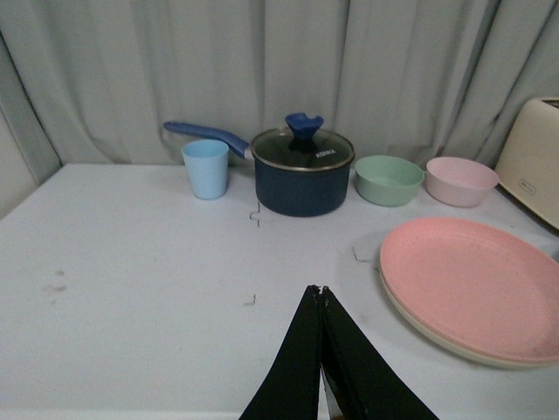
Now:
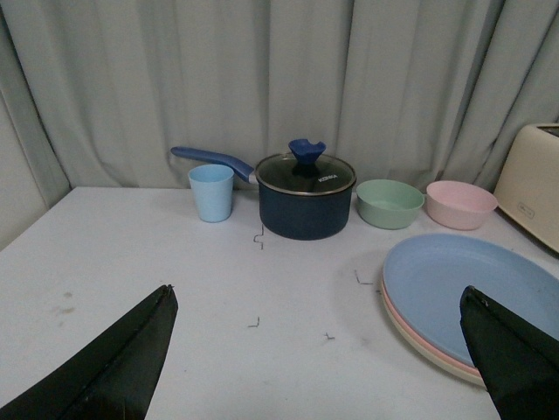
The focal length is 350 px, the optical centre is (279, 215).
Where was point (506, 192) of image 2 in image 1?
[507, 168]
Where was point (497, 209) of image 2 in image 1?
[498, 186]
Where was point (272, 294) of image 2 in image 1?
[269, 272]
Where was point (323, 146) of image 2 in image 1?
[321, 120]
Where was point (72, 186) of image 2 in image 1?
[63, 163]
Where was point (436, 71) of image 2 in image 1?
[439, 41]
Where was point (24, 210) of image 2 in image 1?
[13, 187]
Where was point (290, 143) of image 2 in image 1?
[287, 118]
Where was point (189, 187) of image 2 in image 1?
[182, 163]
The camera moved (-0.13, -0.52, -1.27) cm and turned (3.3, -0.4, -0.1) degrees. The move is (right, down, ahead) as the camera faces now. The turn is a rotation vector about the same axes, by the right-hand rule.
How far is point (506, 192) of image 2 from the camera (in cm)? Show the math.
Same point in image 1: (507, 168)
Lens distortion: small
With the camera's turn undone = (507, 168) rotated by (-3.3, 0.4, 0.1) degrees = (509, 189)
Parallax in x = 509 - 506 = 3 px, too small to triangulate
Depth ≈ 63.9 cm
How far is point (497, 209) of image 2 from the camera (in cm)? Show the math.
Same point in image 1: (498, 186)
Lens distortion: small
With the camera's turn undone = (498, 186) rotated by (-3.3, 0.4, 0.1) degrees = (501, 207)
Parallax in x = 501 - 497 = 4 px, too small to triangulate
Depth ≈ 68.1 cm
